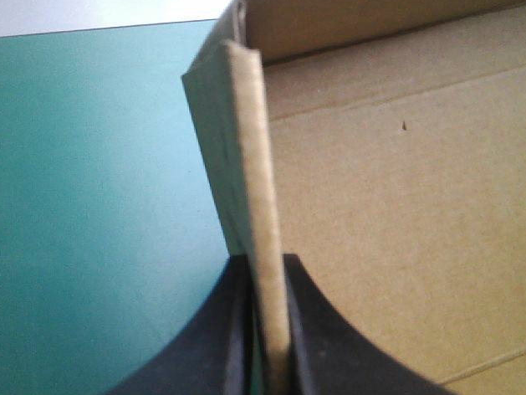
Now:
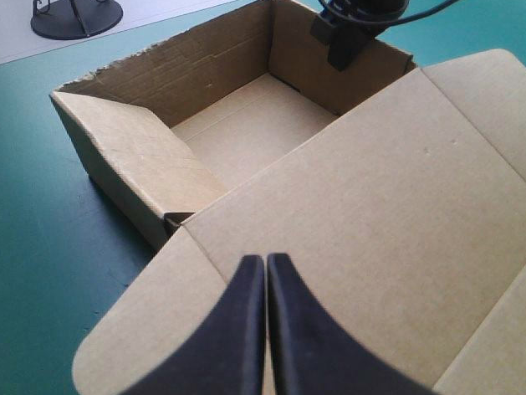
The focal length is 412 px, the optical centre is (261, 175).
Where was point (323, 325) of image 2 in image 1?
on the gripper
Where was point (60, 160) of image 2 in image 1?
[63, 253]
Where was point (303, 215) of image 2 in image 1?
out of view
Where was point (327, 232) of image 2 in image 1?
out of view
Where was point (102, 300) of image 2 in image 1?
out of view
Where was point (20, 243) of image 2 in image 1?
out of view
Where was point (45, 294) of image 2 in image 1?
out of view
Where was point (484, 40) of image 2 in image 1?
out of view
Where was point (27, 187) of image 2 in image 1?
[10, 295]
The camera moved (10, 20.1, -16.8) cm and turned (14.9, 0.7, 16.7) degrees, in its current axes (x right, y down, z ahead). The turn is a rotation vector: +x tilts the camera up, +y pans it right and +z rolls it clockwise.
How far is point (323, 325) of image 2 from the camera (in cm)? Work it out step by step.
Same point in image 1: it moves with the camera, so can't triangulate
Depth ~ 7.9 cm
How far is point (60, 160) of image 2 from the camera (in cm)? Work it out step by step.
Same point in image 1: (63, 253)
Lens distortion: small
With the camera's turn undone = (63, 253) rotated by (-14.9, -0.7, -16.7) degrees = (86, 436)
Disparity in y = 436 - 160 = 276 px
Pixels from centre = 436 - 175 = 261 px
Depth = (focal length * move down - pixels from centre * move ahead) / disparity = (412 * 20.1 - 261 * (-16.8)) / 276 = (8281.2 - (-4384.8)) / 276 = 12666 / 276 = 45.9 cm
